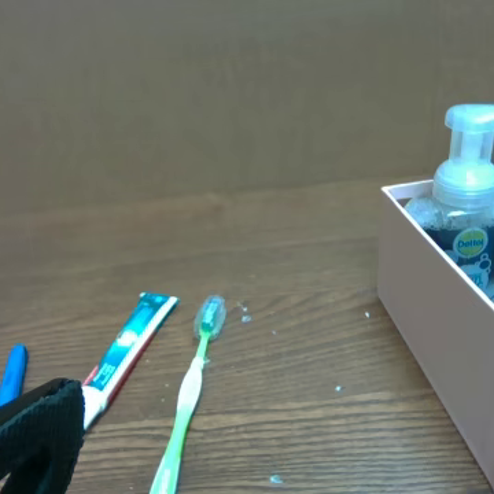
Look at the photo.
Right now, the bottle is 0.24 metres from the gripper tips.
